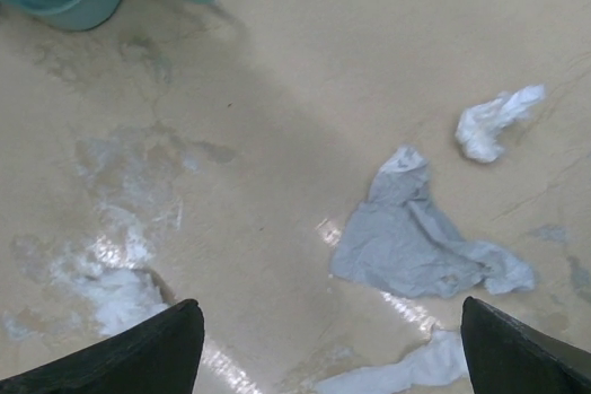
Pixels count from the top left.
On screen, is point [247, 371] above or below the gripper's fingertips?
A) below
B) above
A

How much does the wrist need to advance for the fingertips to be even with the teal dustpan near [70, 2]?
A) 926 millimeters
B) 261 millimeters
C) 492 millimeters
B

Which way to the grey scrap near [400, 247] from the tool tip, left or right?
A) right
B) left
A

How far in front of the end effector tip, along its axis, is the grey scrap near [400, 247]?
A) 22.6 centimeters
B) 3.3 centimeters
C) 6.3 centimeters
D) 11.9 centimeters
D

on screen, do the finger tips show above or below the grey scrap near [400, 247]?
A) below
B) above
A

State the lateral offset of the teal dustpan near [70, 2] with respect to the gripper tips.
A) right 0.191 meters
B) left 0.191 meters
B

